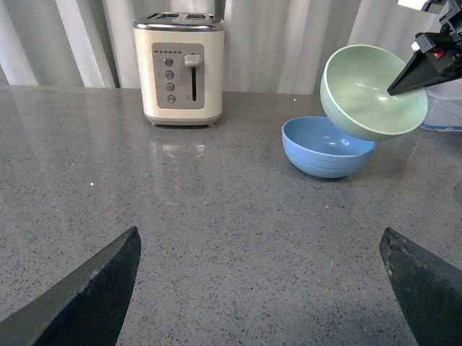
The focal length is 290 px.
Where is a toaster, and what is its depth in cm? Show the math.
Pixel: (180, 46)
Edge pixels: (138, 68), (222, 68)
Span in the image = 222 - 138 = 84 px
Actual span: about 14.4 cm
Distance from the camera = focal length * actual span / span in the image = 290 * 14.4 / 84 = 49.7 cm
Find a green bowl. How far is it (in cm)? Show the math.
Pixel: (359, 72)
Edge pixels: (320, 92), (425, 92)
Span in the image = 425 - 320 = 105 px
Actual span: about 14.3 cm
Distance from the camera = focal length * actual span / span in the image = 290 * 14.3 / 105 = 39.5 cm
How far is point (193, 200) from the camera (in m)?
0.370
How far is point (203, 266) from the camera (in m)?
0.282
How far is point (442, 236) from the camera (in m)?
0.335
